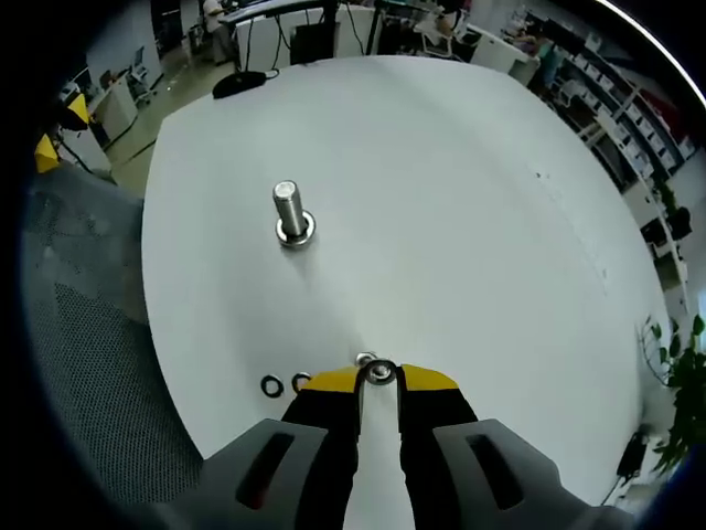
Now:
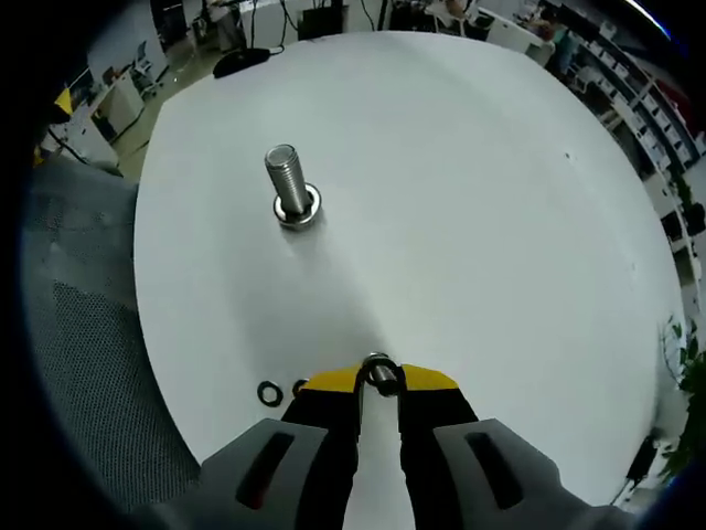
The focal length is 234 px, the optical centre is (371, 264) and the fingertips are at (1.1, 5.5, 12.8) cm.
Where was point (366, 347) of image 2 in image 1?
[356, 349]
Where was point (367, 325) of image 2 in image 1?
[356, 330]
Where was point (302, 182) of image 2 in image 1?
[301, 210]
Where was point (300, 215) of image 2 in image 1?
[297, 237]
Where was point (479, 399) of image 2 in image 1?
[474, 397]
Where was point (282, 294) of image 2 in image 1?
[282, 303]
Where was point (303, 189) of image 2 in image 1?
[301, 215]
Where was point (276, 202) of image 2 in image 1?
[277, 224]
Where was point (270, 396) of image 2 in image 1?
[272, 388]
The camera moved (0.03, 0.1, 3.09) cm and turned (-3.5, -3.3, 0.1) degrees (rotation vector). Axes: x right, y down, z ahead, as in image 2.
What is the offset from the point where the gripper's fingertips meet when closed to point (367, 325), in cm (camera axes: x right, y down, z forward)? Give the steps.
In image 1: (356, 330)
Lens distortion: too large to triangulate
Depth by eye ≈ 15.2 cm
Right of the camera = (x − centre x) × depth / focal length = (367 − 371) × 15.2 / 234 = -0.3 cm
Down from the camera = (y − centre y) × depth / focal length = (325 − 264) × 15.2 / 234 = 4.0 cm
From the fingertips = (right, down, depth) − fingertips = (-0.3, 4.0, 15.2) − (1.1, 5.5, 12.8) = (-1.4, -1.5, 2.4) cm
If I closed now, would that point be between the fingertips? no
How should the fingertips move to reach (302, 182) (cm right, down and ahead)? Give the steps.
In image 1: (301, 210)
Lens distortion: too large to triangulate
Depth by eye ≈ 13.5 cm
Right of the camera ≈ -4.3 cm
Down from the camera ≈ -5.1 cm
From the fingertips = (right, down, depth) − fingertips = (-4.3, -5.1, 13.5) − (1.1, 5.5, 12.8) = (-5.4, -10.6, 0.7) cm
If I closed now, would that point be between the fingertips? no
